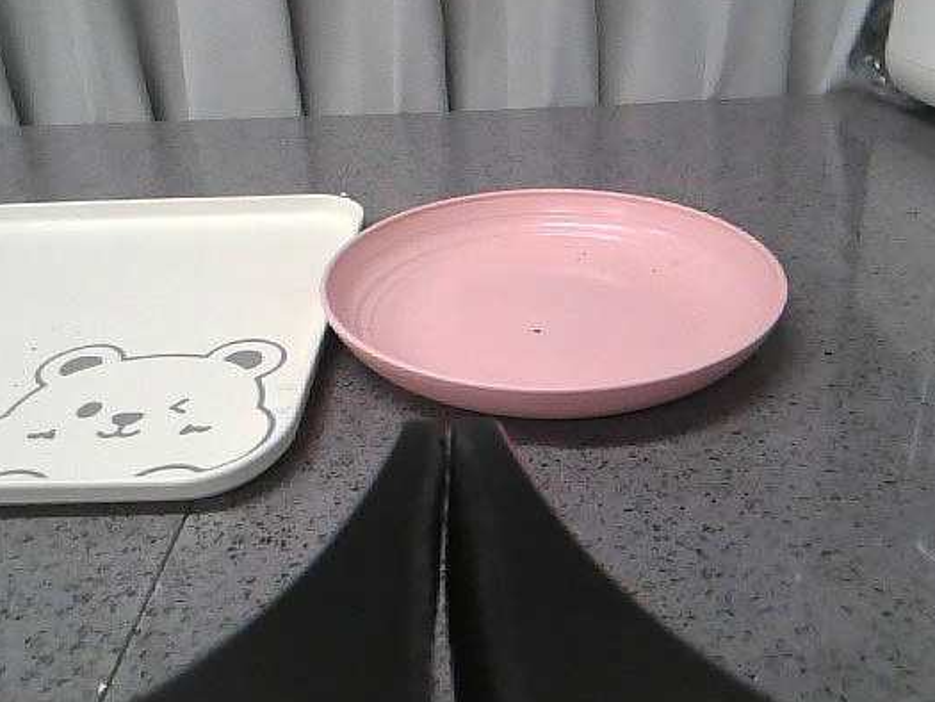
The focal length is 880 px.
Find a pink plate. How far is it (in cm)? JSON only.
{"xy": [504, 302], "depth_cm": 40.6}
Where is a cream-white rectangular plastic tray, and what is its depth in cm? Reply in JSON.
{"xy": [116, 350], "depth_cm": 38.7}
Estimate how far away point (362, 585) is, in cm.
7.7
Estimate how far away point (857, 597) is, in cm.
24.7
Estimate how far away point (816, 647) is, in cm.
23.2
